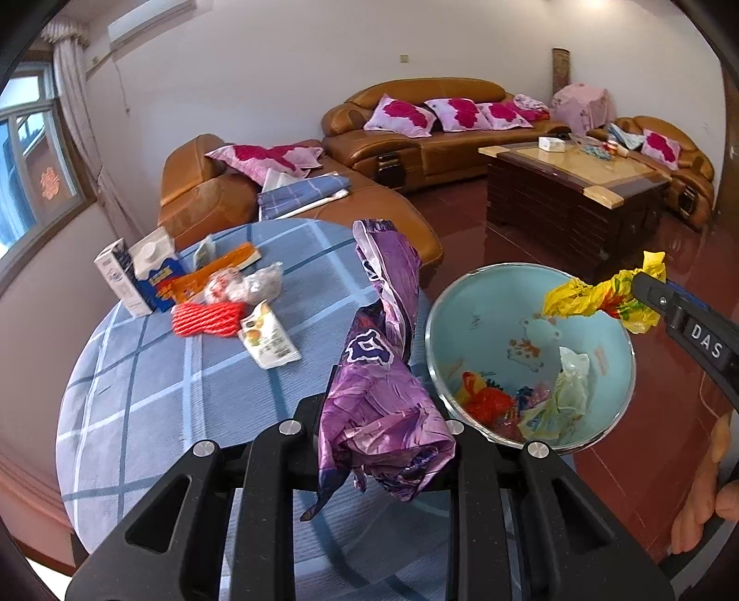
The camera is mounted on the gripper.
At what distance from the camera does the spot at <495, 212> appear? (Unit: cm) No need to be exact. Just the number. 143
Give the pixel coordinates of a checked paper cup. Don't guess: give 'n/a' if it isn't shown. n/a
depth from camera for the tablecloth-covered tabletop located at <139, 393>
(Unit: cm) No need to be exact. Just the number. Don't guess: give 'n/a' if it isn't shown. 25
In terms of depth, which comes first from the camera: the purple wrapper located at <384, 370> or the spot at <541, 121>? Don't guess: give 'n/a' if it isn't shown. purple wrapper located at <384, 370>
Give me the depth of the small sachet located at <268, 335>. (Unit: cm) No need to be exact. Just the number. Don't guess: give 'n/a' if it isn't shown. 26
